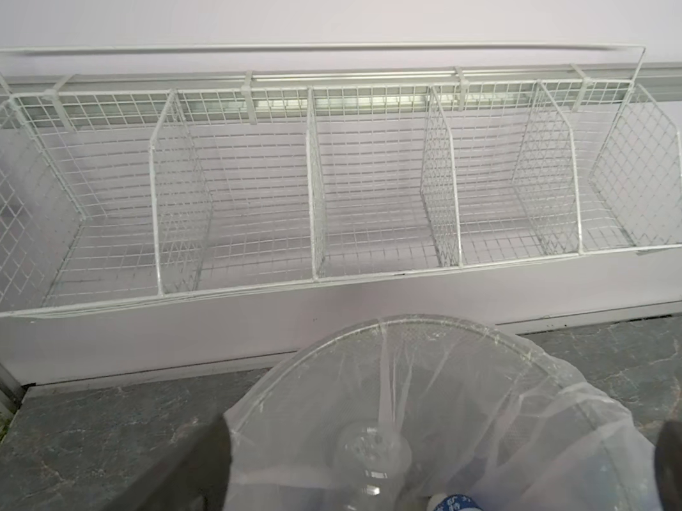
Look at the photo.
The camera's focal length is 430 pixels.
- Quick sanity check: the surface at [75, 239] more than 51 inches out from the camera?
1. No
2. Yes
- 1
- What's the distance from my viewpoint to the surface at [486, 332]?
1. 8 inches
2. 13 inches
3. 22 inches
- 2
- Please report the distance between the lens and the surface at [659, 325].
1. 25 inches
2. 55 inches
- 1
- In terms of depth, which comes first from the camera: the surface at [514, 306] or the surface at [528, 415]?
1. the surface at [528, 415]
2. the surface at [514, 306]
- 1
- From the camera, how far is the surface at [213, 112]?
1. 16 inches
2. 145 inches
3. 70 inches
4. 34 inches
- 1
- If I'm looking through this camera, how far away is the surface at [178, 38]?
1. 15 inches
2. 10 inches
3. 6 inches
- 1
